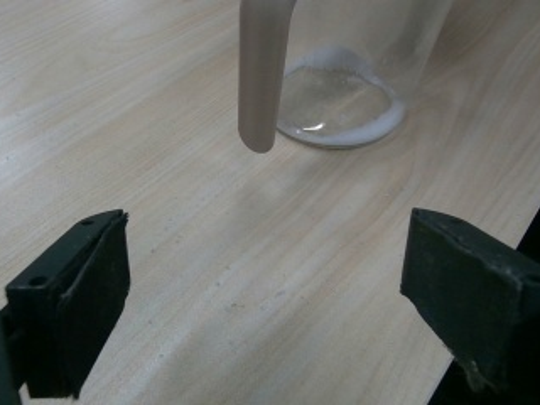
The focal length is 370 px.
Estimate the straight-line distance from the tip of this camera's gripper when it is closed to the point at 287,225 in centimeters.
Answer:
4.7

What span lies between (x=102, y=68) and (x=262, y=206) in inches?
5.58

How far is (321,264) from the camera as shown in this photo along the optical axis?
0.151 meters

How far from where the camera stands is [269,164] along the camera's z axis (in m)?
0.181

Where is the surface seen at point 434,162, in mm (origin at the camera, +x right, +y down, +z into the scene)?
(82, -20, 191)

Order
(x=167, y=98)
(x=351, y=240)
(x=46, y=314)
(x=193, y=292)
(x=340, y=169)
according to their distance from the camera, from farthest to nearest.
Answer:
(x=167, y=98)
(x=340, y=169)
(x=351, y=240)
(x=193, y=292)
(x=46, y=314)

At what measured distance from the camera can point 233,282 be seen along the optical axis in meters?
0.142

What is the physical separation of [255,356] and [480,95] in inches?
8.01

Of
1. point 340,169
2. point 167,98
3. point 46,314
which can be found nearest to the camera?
point 46,314

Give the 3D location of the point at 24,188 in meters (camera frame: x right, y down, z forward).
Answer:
(-0.114, -0.007, 0.160)

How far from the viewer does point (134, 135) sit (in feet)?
0.610

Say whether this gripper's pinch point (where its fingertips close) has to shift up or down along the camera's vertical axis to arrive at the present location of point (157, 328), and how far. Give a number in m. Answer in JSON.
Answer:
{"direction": "down", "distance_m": 0.038}

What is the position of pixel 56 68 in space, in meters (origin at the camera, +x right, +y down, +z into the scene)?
(-0.132, -0.083, 0.215)

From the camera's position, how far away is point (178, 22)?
256mm

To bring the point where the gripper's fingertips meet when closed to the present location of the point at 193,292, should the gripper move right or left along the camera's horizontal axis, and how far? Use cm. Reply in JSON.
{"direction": "left", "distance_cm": 2.9}

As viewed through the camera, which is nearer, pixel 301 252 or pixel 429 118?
pixel 301 252

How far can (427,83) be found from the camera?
0.762 feet

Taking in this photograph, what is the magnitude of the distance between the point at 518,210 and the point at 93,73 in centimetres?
23.9

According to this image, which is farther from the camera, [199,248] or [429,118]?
[429,118]

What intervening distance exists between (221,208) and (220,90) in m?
0.086

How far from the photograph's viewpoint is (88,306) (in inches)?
2.72

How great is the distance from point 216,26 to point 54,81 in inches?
4.57

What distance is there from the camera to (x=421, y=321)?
140 mm

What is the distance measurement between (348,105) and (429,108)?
0.160 ft

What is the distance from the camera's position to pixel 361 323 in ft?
0.452

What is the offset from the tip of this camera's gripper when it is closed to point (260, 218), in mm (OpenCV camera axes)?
(-4, -1, 47)

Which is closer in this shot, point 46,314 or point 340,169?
point 46,314
